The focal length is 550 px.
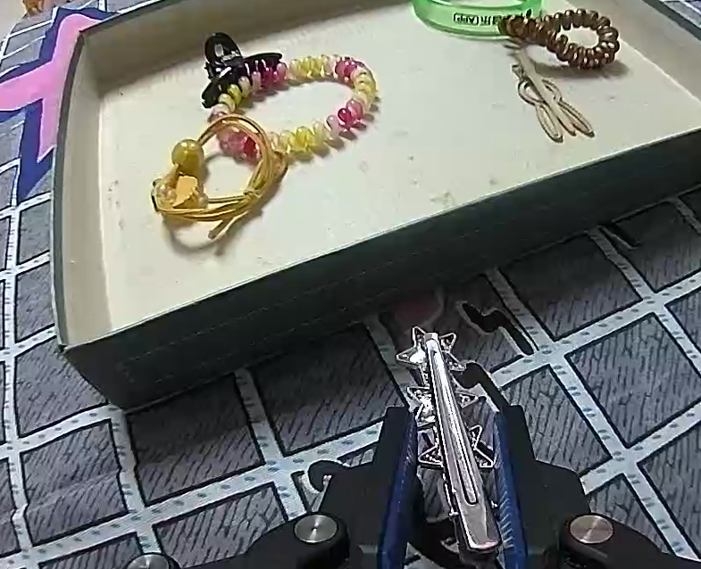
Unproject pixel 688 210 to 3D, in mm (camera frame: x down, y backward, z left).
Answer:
(-30, -184, -130)

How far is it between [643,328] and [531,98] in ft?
0.389

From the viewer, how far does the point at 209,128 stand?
0.215 meters

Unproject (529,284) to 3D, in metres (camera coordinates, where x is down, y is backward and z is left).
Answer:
(0.000, -0.171, -0.058)

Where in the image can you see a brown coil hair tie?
[571, 38]

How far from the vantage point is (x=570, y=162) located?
19.9cm

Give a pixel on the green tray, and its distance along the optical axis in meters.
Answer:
(433, 243), 0.153 meters

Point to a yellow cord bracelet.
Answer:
(214, 190)

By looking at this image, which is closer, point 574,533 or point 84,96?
point 574,533

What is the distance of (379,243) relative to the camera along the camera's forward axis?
14.4 centimetres

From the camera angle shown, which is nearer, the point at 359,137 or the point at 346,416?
the point at 346,416

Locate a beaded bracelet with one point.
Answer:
(317,101)

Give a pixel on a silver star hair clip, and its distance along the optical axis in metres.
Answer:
(451, 440), 0.115 metres

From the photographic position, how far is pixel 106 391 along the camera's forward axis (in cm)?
14.7

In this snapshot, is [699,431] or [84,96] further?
[84,96]

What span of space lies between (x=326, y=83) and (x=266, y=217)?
8.3 cm

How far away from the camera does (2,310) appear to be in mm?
187

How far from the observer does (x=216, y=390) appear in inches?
6.27

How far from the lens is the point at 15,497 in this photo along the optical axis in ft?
0.469

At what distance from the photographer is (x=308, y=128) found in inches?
8.37

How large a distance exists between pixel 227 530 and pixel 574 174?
14.1 centimetres

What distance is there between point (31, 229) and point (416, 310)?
0.557ft

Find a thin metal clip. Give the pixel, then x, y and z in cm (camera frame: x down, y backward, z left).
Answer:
(549, 101), at (-8.1, -21.9, -8.4)
